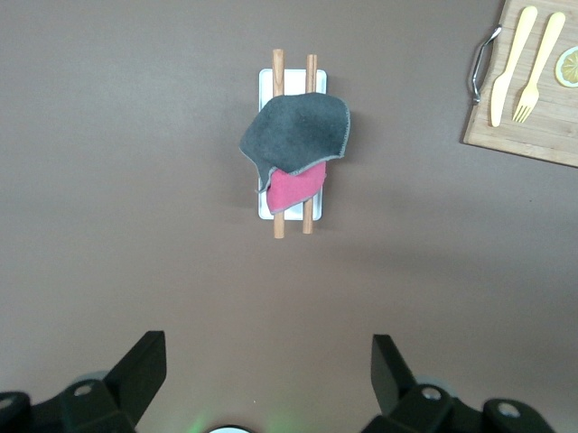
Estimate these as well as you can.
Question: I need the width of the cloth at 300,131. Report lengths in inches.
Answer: 3.8 in, roughly.

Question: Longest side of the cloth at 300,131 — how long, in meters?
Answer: It measures roughly 0.148 m.

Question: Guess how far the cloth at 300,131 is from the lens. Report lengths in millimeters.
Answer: It's about 443 mm away.

